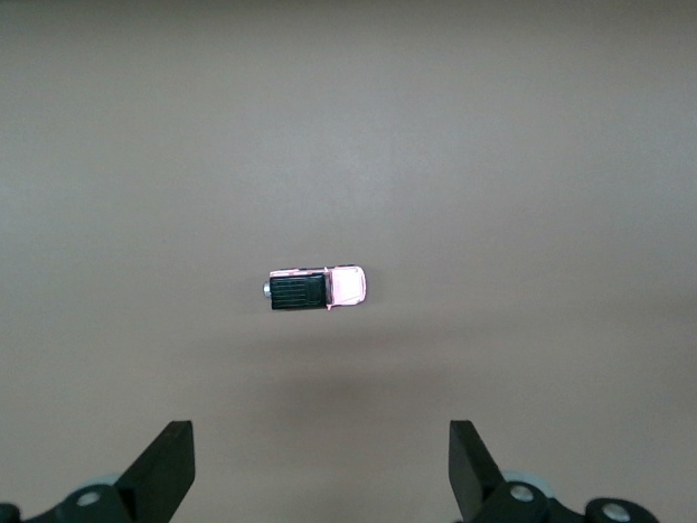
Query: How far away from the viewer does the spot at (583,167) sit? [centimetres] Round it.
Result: 58 centimetres
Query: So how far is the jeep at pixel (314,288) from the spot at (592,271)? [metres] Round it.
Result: 0.38 metres
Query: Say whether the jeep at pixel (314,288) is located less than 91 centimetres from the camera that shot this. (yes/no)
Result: Yes
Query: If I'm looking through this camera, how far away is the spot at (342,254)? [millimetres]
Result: 591 millimetres
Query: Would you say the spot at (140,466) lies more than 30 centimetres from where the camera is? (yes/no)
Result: No
